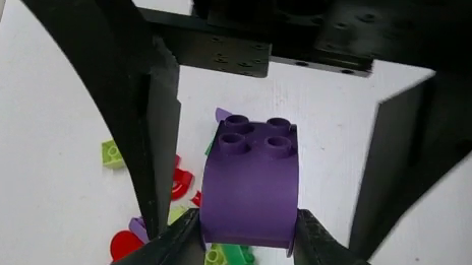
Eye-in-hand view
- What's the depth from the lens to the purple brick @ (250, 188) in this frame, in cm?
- Around 13.3 centimeters.
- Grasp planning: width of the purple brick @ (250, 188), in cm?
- It's about 3.1 centimeters across.
